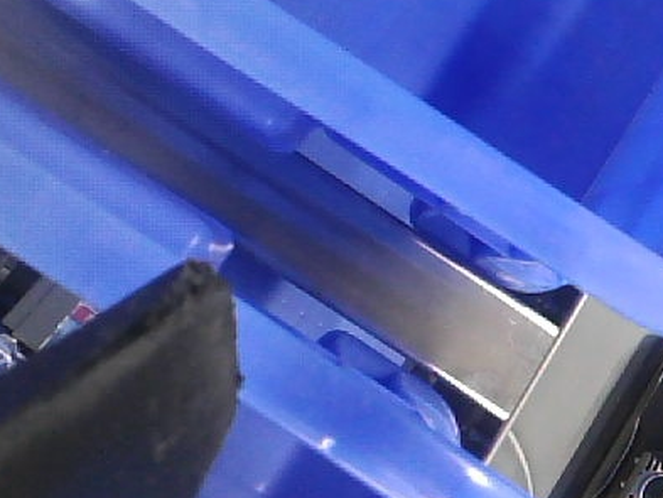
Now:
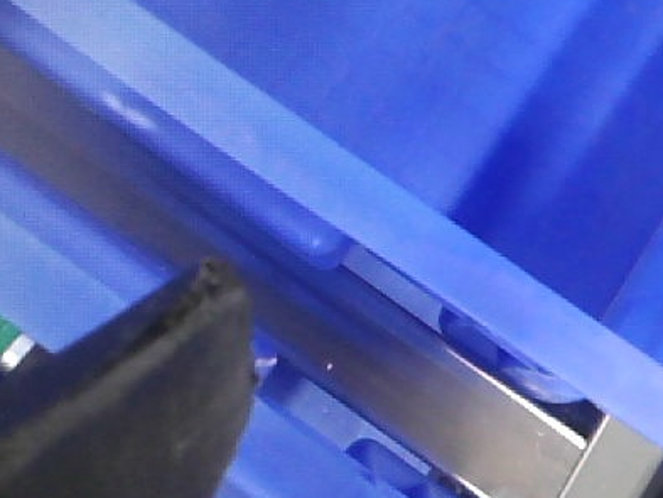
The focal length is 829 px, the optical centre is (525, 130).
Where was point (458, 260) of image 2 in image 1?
[423, 137]
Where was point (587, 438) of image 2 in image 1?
[560, 325]
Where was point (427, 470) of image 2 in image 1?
[402, 361]
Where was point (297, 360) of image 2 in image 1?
[260, 253]
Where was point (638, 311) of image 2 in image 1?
[616, 194]
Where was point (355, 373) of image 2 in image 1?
[324, 267]
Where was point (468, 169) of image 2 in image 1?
[436, 61]
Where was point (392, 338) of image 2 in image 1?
[361, 231]
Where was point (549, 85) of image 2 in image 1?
out of view
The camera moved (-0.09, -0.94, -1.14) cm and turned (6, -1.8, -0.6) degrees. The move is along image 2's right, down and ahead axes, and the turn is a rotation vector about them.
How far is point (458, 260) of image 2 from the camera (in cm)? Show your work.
Same point in image 1: (423, 137)
Lens distortion: small
Corrected for the turn = (423, 137) rotated by (-6, 1.8, 0.6) degrees = (448, 223)
Disparity in y = 223 - 260 = -37 px
Pixels from centre = 223 - 130 = 93 px
Depth = (focal length * move down - pixels from centre * move ahead) / disparity = (829 * (-0.94) - 93 * (-1.14)) / (-37) = (-779.26 - (-106.02)) / (-37) = -673.24 / (-37) = 18.2 cm
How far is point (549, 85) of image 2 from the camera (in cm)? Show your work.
Same point in image 1: out of view, so can't triangulate
Depth ≈ 37.4 cm
